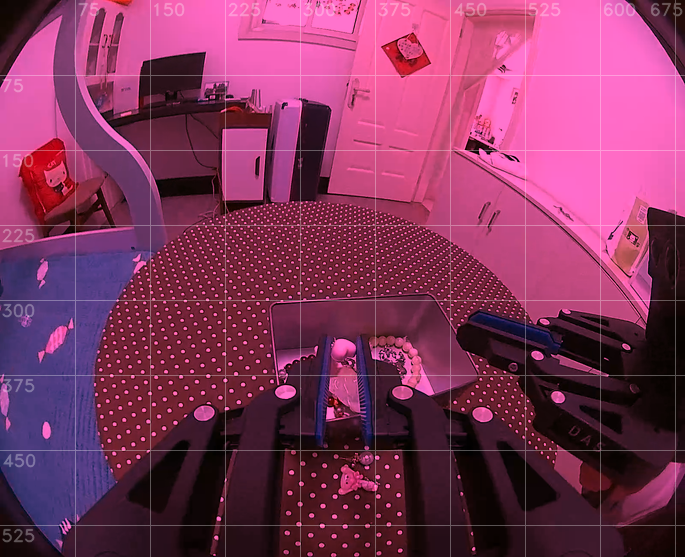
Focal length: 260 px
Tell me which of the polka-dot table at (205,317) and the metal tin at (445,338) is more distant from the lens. the polka-dot table
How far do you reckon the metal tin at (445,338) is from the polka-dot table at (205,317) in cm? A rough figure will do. approximately 23 cm
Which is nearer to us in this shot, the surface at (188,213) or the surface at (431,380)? the surface at (431,380)
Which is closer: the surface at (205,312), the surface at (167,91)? the surface at (205,312)
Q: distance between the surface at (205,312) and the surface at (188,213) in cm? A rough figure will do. approximately 182 cm
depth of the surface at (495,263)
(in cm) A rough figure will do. approximately 99 cm
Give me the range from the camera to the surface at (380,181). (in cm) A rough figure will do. approximately 223 cm
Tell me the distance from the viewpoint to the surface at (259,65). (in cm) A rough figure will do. approximately 138 cm
